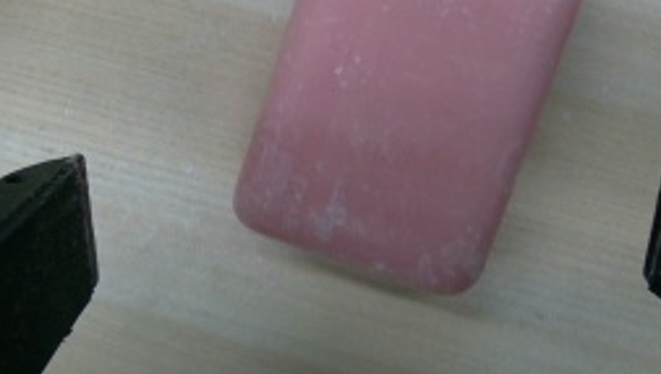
Work out how far the surface at [568, 270] is from the camera's viewpoint. I need it in inches.
5.6 inches
Tell me the distance from the camera to the surface at [97, 19]. I need it in inches.
5.5 inches
Tell me whether the surface at [181, 244] is closer to the camera than the surface at [306, 105]. Return a boolean.
false
How far into the scene is the surface at [27, 116], counting from the camera? I need it in inches.
5.7 inches
What's the distance from my viewpoint to the surface at [301, 268]? I need it in inches.
5.8 inches
I'm wondering how far the surface at [301, 268] is from the surface at [27, 116]. I need it in inches.
3.2 inches
distance from camera to the surface at [158, 48]? I need it in inches.
5.5 inches
